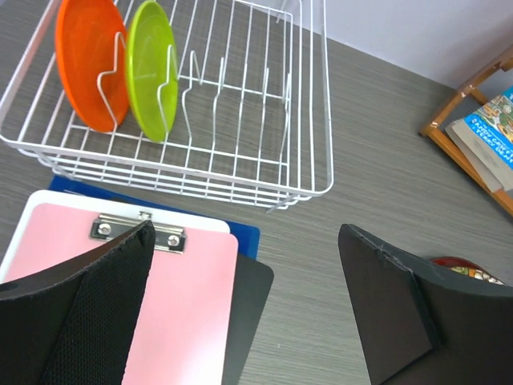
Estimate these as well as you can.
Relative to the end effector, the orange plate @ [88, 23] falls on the left.
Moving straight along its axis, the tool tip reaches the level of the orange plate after 26.5 cm.
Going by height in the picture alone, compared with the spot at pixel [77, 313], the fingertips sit higher.
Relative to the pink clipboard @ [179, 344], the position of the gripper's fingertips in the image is higher.
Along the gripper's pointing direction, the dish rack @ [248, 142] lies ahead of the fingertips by 25.8 cm.
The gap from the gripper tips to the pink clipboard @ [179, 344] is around 22.0 cm.
